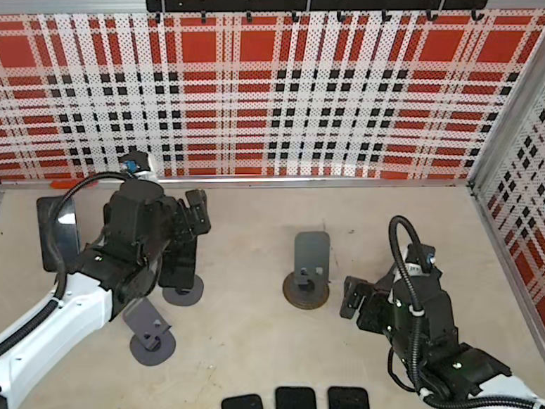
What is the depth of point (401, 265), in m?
0.613
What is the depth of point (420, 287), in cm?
64.1
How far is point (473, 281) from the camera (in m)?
1.054
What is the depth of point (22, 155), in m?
1.217
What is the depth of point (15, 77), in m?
1.049
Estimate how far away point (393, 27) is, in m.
0.978
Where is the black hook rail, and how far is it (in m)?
(248, 3), 0.897 m
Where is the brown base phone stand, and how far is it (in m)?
(308, 286), 1.030 m
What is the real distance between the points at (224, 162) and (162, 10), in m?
0.445
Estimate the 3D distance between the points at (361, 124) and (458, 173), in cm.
29.0
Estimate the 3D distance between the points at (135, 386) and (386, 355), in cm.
43.8
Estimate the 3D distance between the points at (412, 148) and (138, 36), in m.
0.678
